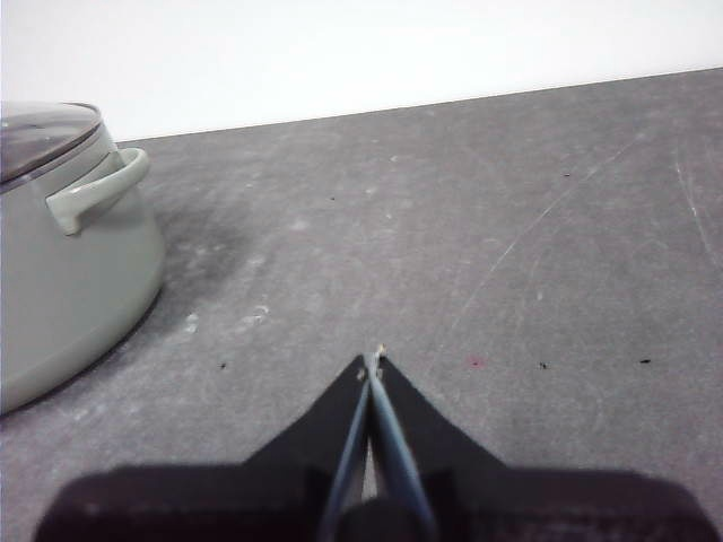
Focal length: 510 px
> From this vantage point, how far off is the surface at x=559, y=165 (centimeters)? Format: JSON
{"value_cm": 49.5}
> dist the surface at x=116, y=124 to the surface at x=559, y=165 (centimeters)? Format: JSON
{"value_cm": 68.8}
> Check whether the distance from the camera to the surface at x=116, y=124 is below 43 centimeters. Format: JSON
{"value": false}
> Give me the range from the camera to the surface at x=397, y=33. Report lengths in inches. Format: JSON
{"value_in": 27.6}
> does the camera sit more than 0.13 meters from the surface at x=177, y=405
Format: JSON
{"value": true}
